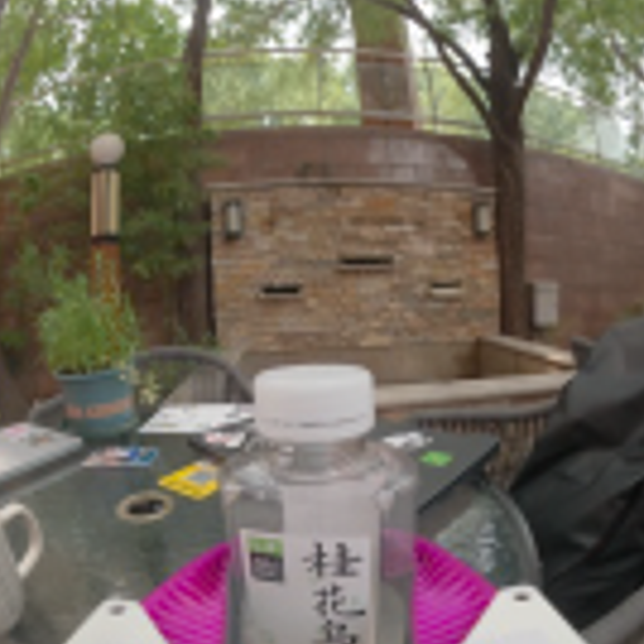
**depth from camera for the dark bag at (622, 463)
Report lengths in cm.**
The dark bag at (622, 463) lies at roughly 37.8 cm from the camera.

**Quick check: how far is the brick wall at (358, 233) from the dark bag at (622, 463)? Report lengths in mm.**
The straight-line distance between the brick wall at (358, 233) and the dark bag at (622, 463) is 3176 mm.

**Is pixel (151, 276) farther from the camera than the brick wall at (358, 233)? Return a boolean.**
False

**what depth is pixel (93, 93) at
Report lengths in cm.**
Pixel (93, 93) sits 253.9 cm from the camera.

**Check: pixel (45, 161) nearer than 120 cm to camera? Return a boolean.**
False

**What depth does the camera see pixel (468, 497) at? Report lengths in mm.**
Pixel (468, 497) appears at a camera distance of 398 mm.

